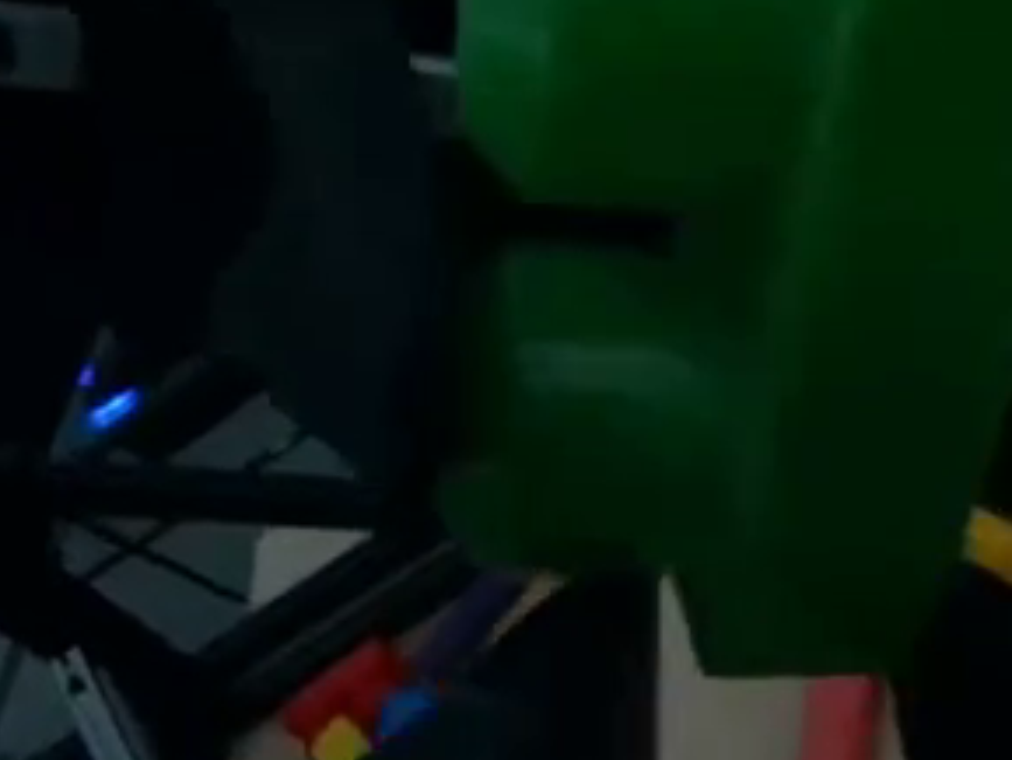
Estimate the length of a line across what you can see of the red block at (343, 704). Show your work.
True size ~ 6.3 cm
Endpoints: (299, 739), (402, 660)
Size in the image = sqrt((402 - 299)**2 + (739 - 660)**2) = 130 px
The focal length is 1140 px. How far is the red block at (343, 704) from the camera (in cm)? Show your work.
Depth = focal length * true size / size in the image = 1140 * 6.3 / 130 = 55.2 cm
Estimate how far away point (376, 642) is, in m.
0.593
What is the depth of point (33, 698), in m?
2.707
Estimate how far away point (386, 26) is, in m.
0.101
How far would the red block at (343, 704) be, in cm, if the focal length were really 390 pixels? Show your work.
Depth = focal length * true size / size in the image = 390 * 6.3 / 130 = 18.9 cm
